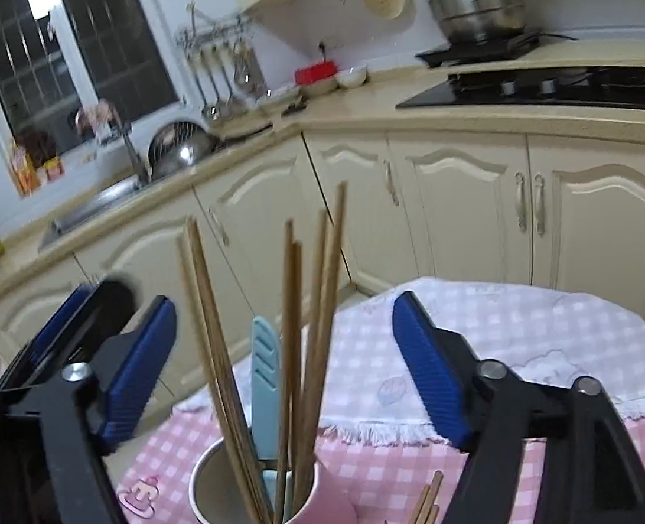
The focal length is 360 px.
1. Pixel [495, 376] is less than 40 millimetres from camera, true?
No
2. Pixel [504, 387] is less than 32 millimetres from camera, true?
No
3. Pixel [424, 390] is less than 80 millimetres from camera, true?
No
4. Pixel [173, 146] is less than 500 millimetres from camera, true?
No
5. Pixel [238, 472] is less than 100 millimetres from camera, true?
No
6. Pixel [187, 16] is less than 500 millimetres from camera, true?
No
